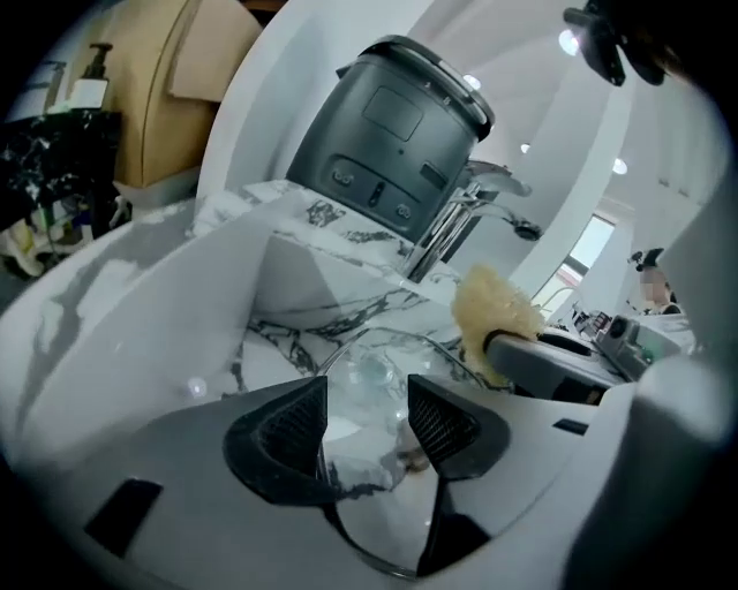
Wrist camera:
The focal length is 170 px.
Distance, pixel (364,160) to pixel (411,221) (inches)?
Approx. 10.4 inches
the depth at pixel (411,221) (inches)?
Approx. 23.7 inches
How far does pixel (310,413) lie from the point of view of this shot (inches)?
Approx. 3.1 inches
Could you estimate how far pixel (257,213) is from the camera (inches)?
Approx. 3.9 inches
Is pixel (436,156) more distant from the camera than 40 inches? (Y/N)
N
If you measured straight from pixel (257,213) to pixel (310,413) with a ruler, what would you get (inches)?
Approx. 4.9 inches
